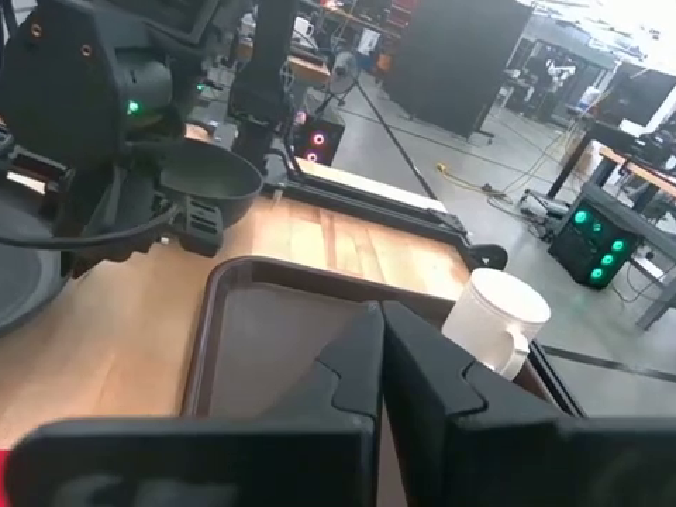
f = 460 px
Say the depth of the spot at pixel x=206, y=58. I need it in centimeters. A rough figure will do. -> Somewhere near 27 cm.
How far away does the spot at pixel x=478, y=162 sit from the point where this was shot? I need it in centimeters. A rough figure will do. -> Approximately 529 cm.
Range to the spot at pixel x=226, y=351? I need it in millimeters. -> Somewhere near 391 mm.
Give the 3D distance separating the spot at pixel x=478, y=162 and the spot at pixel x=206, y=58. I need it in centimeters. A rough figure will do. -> Just about 539 cm.
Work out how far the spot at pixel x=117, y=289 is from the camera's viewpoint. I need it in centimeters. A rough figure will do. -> It's 41 cm away.
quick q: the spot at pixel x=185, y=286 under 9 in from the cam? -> No
